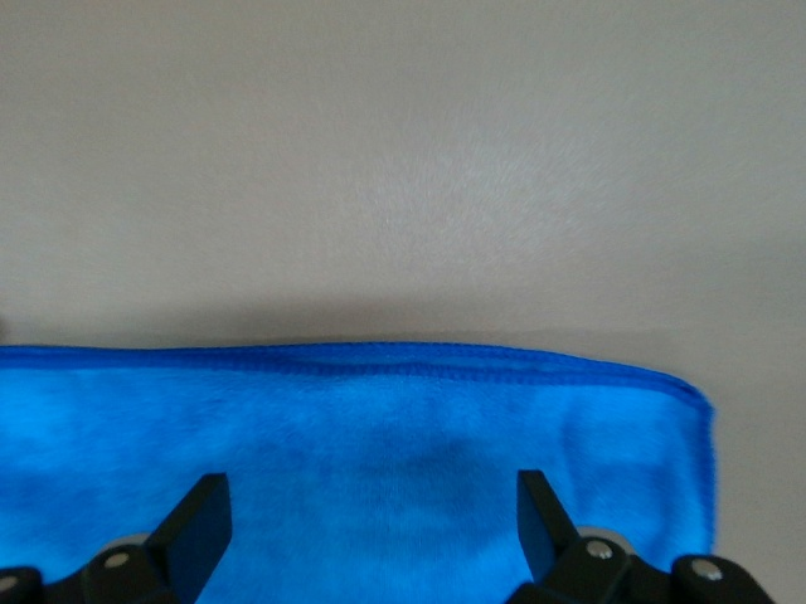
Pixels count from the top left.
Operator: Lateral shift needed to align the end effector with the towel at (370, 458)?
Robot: left 0.3 centimetres
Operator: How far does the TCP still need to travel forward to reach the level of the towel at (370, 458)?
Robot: approx. 3.5 centimetres
